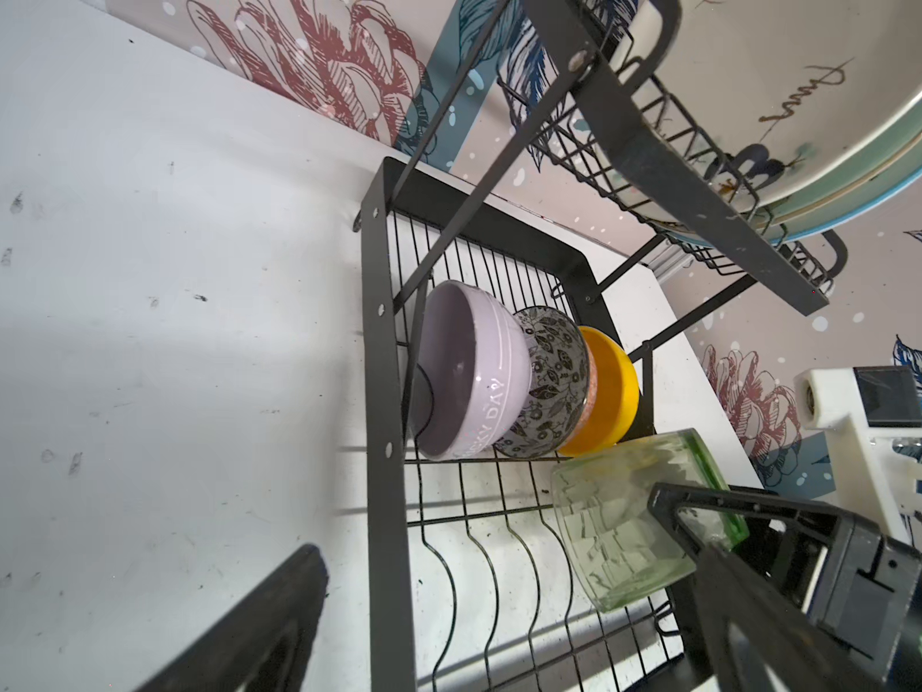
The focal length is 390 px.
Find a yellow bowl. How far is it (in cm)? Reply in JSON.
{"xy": [612, 414], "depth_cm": 31.7}
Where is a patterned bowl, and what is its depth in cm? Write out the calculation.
Pixel: (547, 421)
Edge pixels: (535, 457), (558, 311)
Size in the image = √((558 − 535)² + (457 − 311)²) = 148 px
Physical size ≈ 10.7 cm
Distance = focal length × physical size / size in the image = 390 × 10.7 / 148 = 28.2 cm
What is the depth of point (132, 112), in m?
0.295
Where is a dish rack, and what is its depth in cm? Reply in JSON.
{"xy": [470, 568], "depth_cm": 27.5}
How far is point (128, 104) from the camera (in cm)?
29.6
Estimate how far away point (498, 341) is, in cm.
23.3
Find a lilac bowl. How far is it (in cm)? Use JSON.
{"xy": [489, 339], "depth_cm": 22.8}
